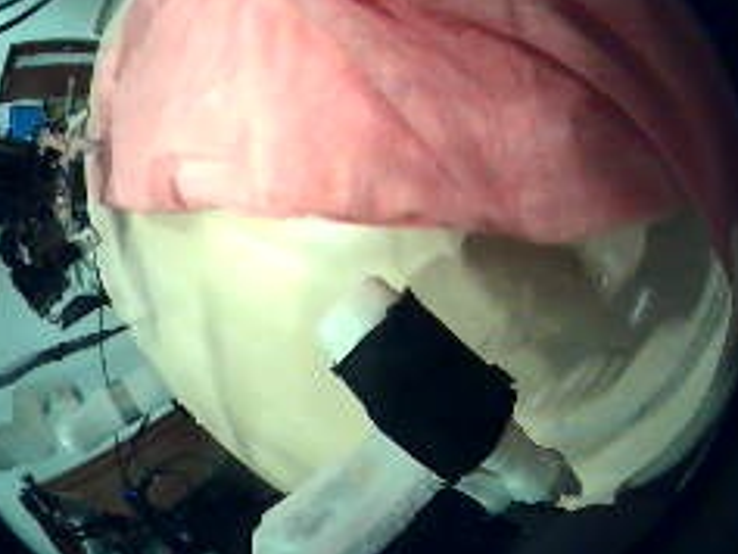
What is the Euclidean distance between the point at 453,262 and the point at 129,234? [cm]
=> 33.6 centimetres
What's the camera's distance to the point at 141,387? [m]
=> 0.314 metres
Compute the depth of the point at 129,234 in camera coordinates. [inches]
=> 7.4 inches
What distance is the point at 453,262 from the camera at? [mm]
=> 75 millimetres
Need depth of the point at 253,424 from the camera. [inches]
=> 7.5 inches
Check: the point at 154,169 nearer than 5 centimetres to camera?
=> no
